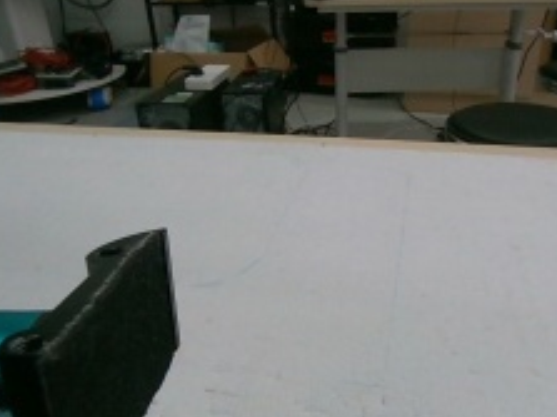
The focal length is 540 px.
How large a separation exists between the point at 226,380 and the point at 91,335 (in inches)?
6.41

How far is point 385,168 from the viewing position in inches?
16.33

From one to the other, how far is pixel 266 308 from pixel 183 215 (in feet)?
0.377

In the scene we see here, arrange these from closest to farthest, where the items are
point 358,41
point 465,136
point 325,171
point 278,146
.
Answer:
point 325,171
point 278,146
point 465,136
point 358,41

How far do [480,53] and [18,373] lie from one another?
6.564ft

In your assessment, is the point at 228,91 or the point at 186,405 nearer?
the point at 186,405

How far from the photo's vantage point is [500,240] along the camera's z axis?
31.2 centimetres

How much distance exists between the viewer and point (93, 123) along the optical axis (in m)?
2.724

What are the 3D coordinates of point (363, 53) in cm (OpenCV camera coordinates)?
(29.4, -52.6, 185.5)

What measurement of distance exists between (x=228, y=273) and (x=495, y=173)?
0.736ft

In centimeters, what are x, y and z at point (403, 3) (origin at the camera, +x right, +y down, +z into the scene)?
(31.5, -51.1, 135.7)

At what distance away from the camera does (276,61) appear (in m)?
2.812

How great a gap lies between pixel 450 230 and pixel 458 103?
2.399m

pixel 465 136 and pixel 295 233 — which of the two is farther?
pixel 465 136

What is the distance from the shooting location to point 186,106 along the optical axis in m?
1.640

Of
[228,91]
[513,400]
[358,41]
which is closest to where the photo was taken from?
[513,400]

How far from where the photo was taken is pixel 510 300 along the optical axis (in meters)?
0.261

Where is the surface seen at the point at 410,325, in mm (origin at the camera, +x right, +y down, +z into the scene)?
(63, 55, 249)

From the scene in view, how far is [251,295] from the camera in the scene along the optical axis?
10.98 inches

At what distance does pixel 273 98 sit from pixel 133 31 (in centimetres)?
177.5

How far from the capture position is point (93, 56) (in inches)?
122.07

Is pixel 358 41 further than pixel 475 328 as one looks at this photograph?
Yes

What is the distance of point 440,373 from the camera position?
220 millimetres
